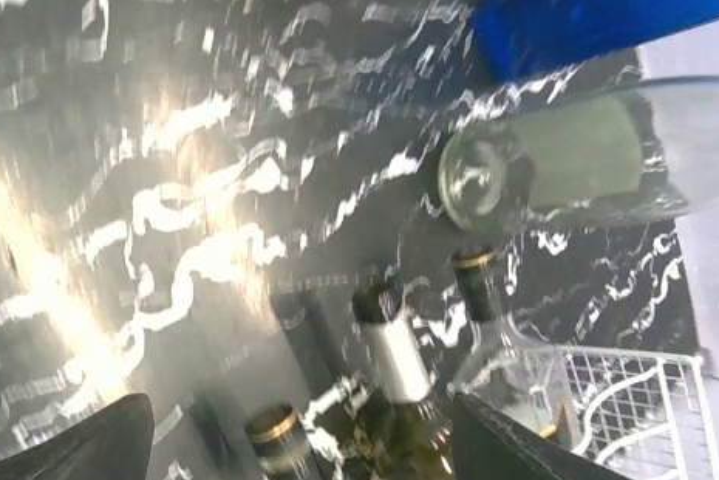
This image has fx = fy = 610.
[request] How much space is there between your fingertips and the wine bottle located at [636, 154]?
[reply] 286 mm
[request] How far should you strafe to line up with the blue bottle located at [588, 3]?
[reply] right 183 mm
[request] What's the z-distance of the blue bottle located at [588, 3] from the camera?
[reply] 386 mm
